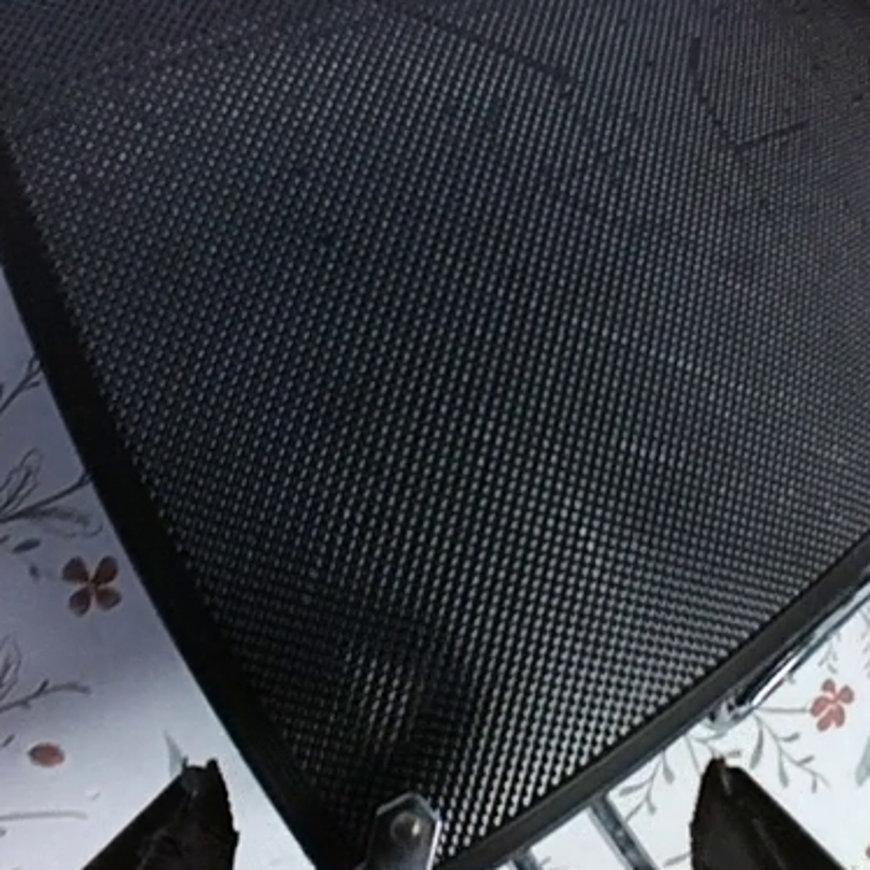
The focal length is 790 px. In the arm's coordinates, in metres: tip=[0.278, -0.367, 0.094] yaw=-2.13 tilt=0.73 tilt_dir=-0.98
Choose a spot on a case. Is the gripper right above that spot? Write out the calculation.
Case: pixel (491, 326)
Where the gripper would land: (403, 761)
Error right in the image ≈ 0.015 m
Error up in the image ≈ 0.074 m
Image right, in the arm's axes = (cos(yaw), sin(yaw)) = (cos(-2.13), sin(-2.13)) = (-0.531, -0.848)
Image up, in the arm's axes = (-sin(yaw), cos(yaw)) = (0.848, -0.531)
Move = error right * image right + error up * image up = 0.015 * (-0.531, -0.848) + 0.074 * (0.848, -0.531) = (0.055, -0.052) m
New position = tip + move = (0.278, -0.367) + (0.055, -0.052) = (0.333, -0.419) m
Length of the move = sqrt(0.055^2 + (-0.052)^2) = 0.076 m
Lined up (within 0.02 m)? 0.076 >= 0.02, so no
